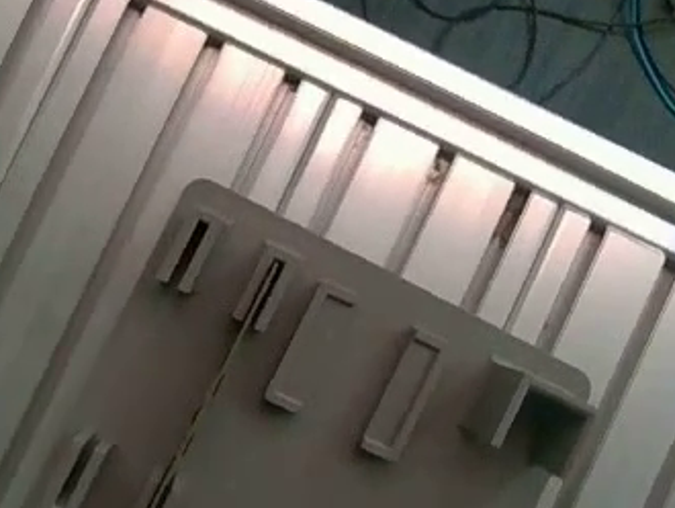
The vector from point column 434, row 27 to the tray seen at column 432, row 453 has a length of 98.1 centimeters.
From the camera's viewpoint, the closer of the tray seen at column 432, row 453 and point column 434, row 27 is the tray seen at column 432, row 453.
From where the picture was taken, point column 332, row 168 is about 37.7 centimeters away.
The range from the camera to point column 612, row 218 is 39.2 centimeters.
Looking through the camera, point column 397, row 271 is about 38.0 centimeters away.
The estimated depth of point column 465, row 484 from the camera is 37.2 centimeters.
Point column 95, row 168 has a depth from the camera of 36.3 centimeters.
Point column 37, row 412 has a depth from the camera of 35.5 centimeters.
